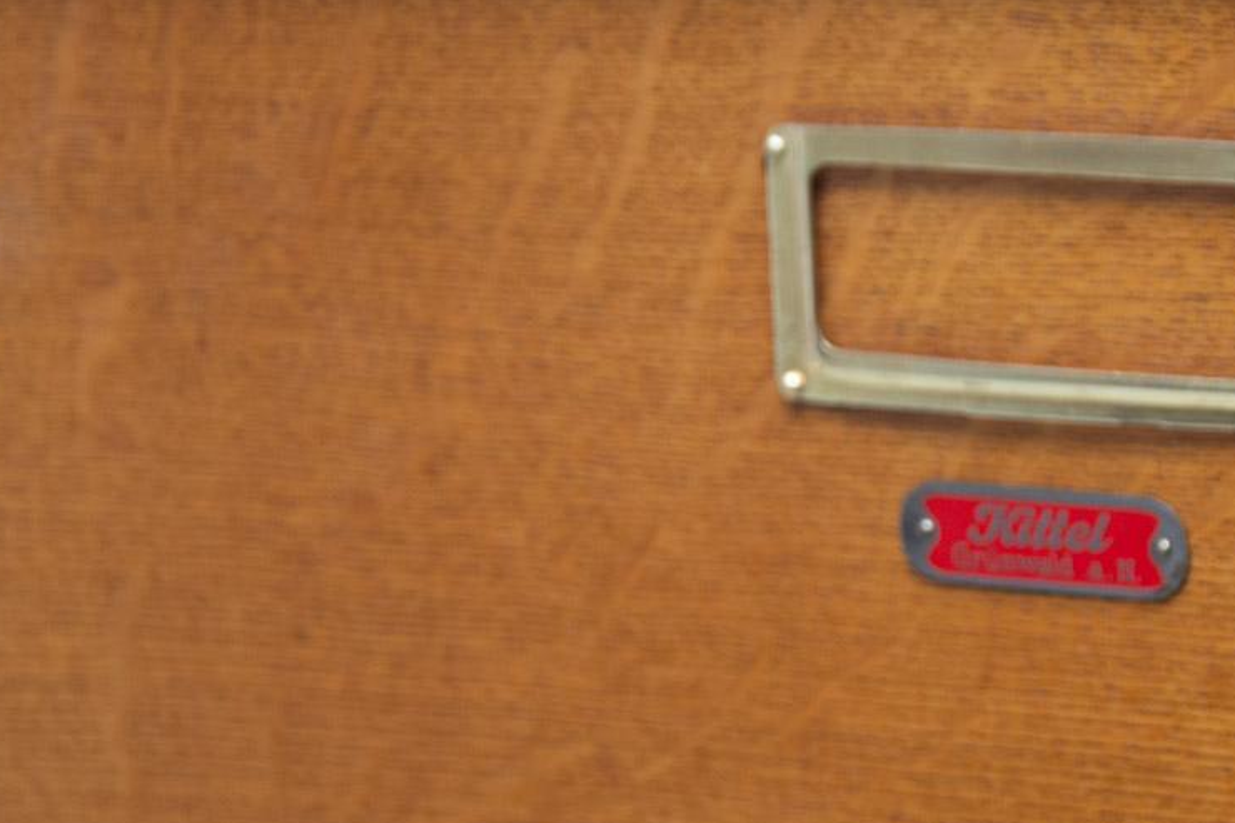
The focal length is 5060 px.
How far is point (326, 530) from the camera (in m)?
0.84
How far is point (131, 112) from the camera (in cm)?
84.0
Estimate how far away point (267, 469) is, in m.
0.84
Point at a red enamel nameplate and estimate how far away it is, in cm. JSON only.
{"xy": [1043, 541], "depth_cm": 79.1}
